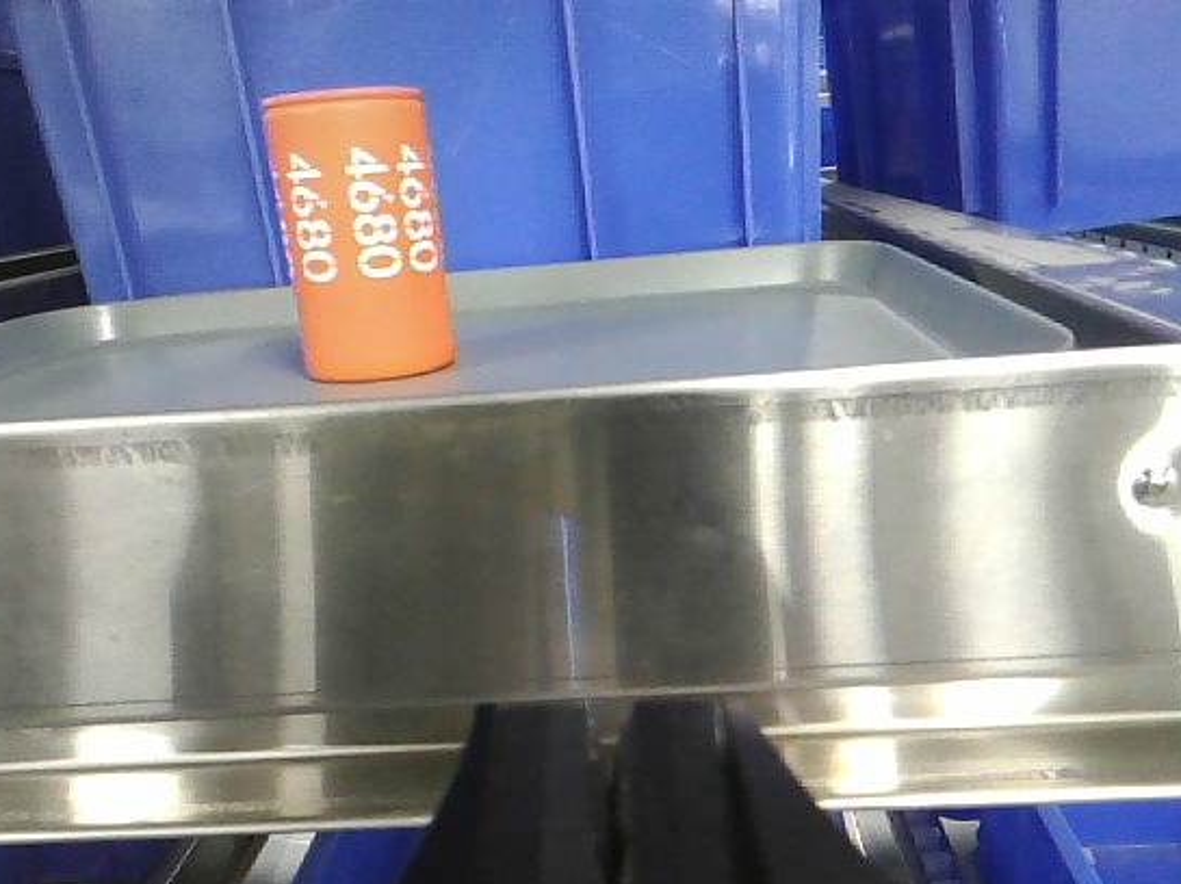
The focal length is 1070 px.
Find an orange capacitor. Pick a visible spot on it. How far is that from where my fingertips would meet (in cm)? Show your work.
Where the fingertips would meet: pixel (598, 751), depth ≈ 12.0 cm
Orange capacitor: pixel (356, 230), depth ≈ 31.1 cm
Ahead = object depth - fingertip depth = 31.1 - 12.0 = 19.1 cm
Right of the fingertips ≈ -7.0 cm
Down from the fingertips ≈ -10.4 cm
Straight-line distance = sqrt(ahead^2 + right^2 + down^2) = sqrt(19.1^2 + (-7.0)^2 + (-10.4)^2) = 22.8 cm
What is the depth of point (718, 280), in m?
0.459
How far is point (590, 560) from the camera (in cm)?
20.9
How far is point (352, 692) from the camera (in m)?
0.224
